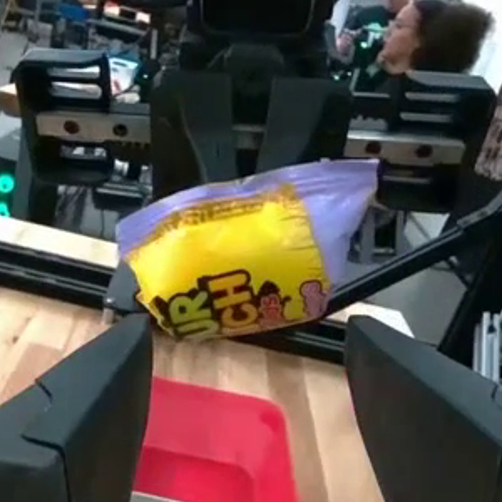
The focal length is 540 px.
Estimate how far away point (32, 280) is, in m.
0.630
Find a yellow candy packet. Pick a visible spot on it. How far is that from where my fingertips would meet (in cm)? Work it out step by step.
Where the fingertips would meet: at (256, 343), depth ≈ 11.0 cm
Yellow candy packet: at (233, 246), depth ≈ 13.1 cm
Forward = object depth - fingertip depth = 13.1 - 11.0 = 2.1 cm
Right of the fingertips ≈ -0.3 cm
Down from the fingertips ≈ -2.0 cm
Straight-line distance = √(forward² + right² + down²) = √(2.1² + (-0.3)² + (-2.0)²) = 2.9 cm
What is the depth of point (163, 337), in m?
0.616
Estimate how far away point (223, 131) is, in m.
0.186
